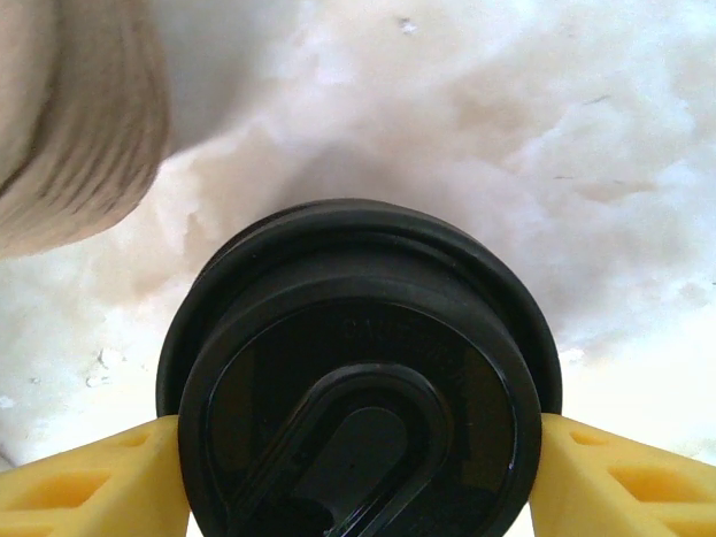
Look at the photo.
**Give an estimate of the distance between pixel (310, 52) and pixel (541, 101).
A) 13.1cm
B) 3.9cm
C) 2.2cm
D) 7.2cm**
D

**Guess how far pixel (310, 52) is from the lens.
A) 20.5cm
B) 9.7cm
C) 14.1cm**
C

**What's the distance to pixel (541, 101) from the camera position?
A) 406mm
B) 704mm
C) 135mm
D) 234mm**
C

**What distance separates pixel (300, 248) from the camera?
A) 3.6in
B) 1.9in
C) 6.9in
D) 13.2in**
A

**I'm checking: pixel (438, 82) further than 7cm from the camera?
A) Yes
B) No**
A

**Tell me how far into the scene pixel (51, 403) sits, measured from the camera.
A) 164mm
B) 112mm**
A

